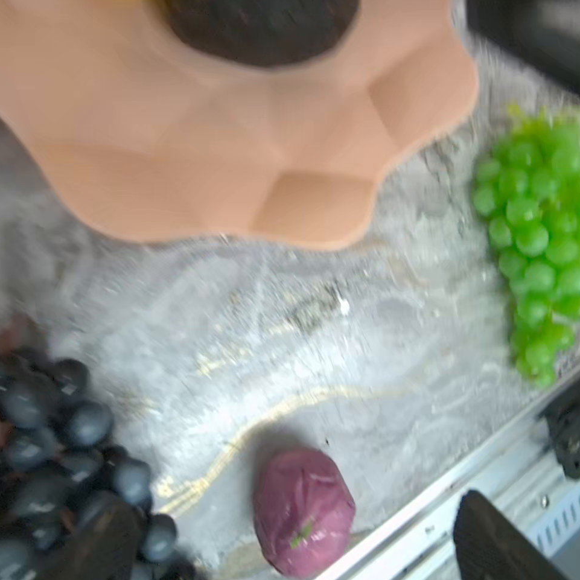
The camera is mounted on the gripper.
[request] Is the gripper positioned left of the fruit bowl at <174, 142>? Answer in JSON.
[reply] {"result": false}
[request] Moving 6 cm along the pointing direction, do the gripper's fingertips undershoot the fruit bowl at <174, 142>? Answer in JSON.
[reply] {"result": true}
